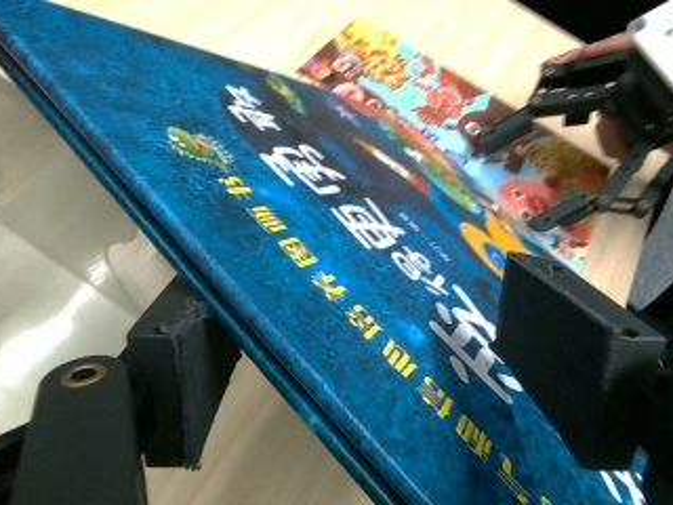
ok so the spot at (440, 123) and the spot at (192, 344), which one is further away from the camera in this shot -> the spot at (440, 123)
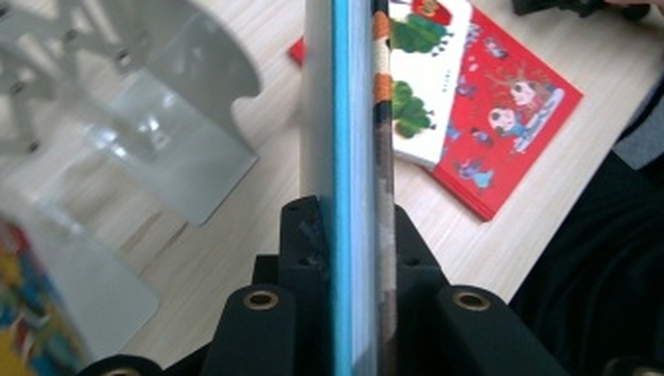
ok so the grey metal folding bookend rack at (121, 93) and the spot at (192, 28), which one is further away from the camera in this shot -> the grey metal folding bookend rack at (121, 93)
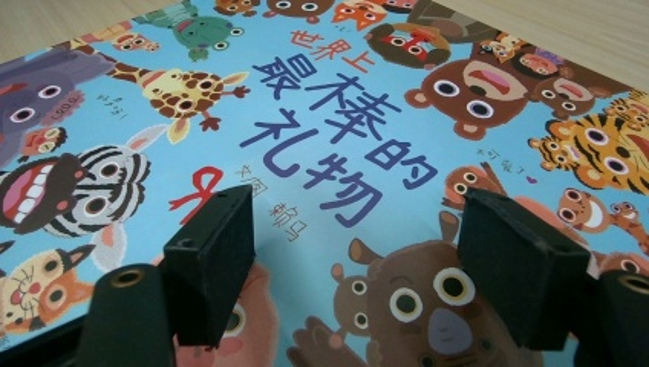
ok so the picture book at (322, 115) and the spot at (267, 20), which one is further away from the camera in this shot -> the spot at (267, 20)
